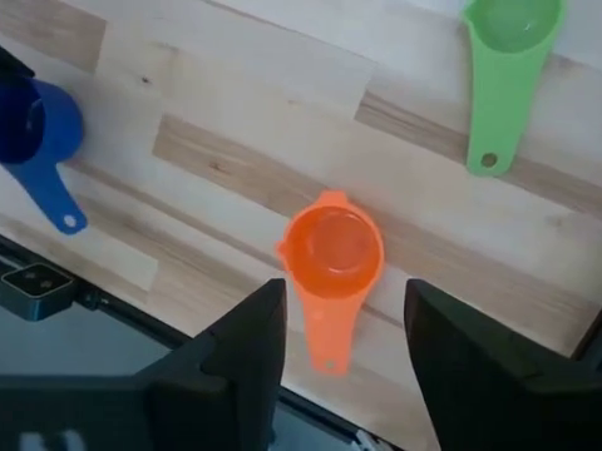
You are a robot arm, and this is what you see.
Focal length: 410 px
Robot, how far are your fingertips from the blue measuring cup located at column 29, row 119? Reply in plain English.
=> The distance separating the blue measuring cup located at column 29, row 119 from the fingertips is 36.6 centimetres.
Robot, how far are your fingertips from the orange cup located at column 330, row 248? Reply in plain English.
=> The distance separating the orange cup located at column 330, row 248 from the fingertips is 21.2 centimetres.
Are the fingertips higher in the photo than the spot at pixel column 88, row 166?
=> No.
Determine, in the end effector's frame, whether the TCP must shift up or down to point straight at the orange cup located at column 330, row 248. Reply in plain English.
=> For pointing at the orange cup located at column 330, row 248, the required vertical shift in gripper coordinates is down.
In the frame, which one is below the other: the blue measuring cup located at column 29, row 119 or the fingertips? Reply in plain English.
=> The fingertips appear below the blue measuring cup located at column 29, row 119 in the frame.
